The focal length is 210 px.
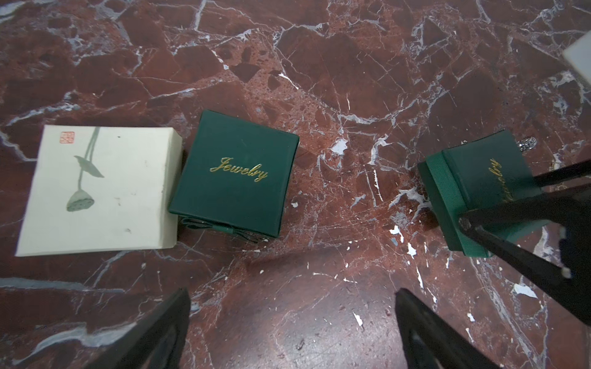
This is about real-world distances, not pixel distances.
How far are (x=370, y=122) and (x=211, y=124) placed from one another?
171 mm

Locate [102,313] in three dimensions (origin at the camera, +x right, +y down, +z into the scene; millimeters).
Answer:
(-150, 96, 162)

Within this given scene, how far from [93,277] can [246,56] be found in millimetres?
241

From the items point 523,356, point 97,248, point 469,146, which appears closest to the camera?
point 97,248

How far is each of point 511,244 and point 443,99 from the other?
190 mm

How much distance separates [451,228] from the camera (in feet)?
0.584

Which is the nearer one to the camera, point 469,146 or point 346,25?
point 469,146

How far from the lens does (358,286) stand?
0.642 ft

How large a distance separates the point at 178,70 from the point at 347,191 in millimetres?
214

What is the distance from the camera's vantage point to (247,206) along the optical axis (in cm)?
16.2

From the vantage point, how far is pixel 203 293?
17.5cm

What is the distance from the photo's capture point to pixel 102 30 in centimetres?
21.5

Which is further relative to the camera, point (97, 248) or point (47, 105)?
point (47, 105)

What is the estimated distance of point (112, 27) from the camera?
21.8cm

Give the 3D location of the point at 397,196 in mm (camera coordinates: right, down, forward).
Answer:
(111, 13, 223)

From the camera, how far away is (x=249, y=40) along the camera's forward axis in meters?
0.240

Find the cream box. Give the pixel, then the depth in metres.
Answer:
(95, 188), 0.148 metres

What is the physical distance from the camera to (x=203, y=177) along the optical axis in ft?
0.533
